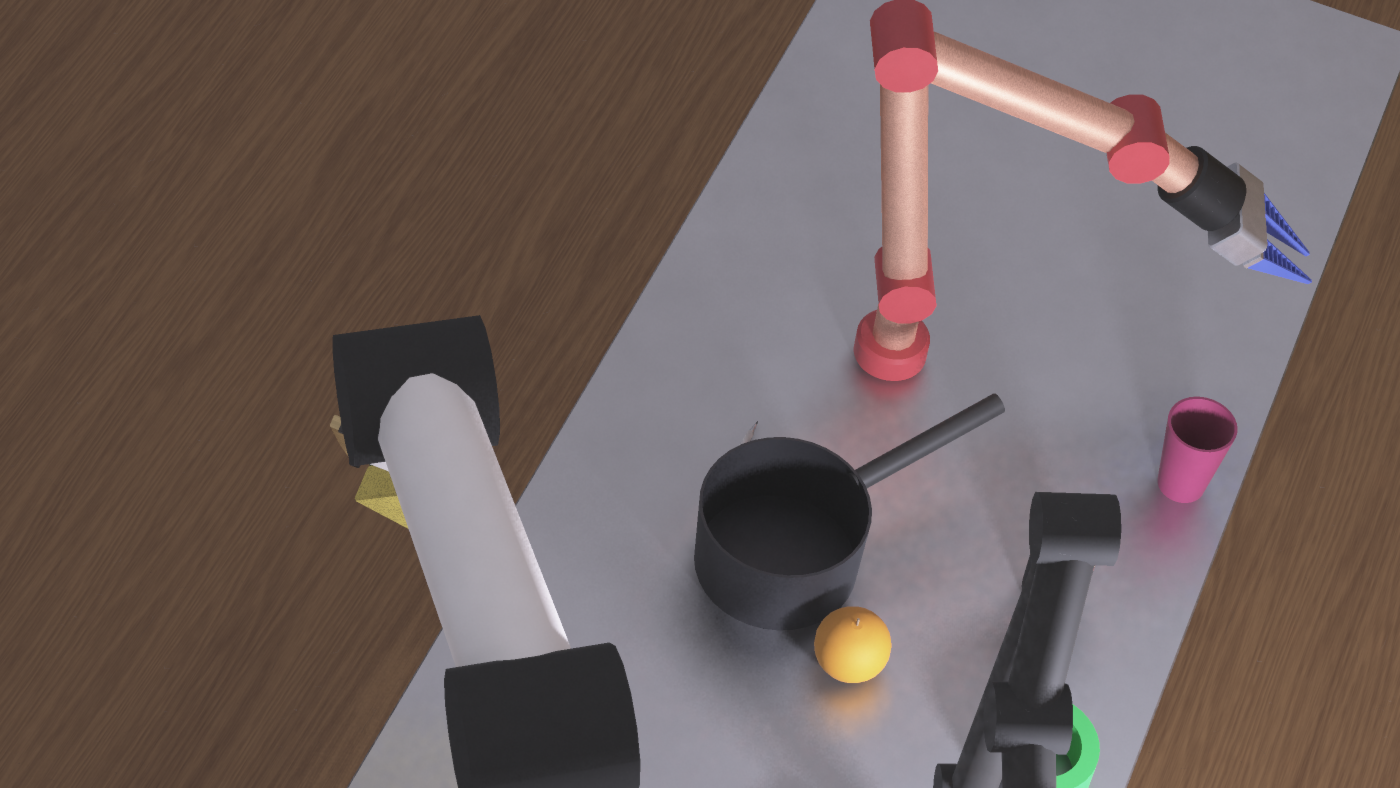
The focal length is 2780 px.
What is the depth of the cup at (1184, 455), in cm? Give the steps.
Real size ≈ 11.0 cm
Edge pixels: (1163, 493), (1215, 401)
Size in the image = √((1215 - 1163)² + (493 - 401)²) = 106 px
Distance = focal length × real size / size in the image = 2780 × 11.0 / 106 = 288.5 cm
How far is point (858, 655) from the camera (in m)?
2.66
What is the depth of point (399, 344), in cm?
213.0
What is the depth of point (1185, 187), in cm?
276.0
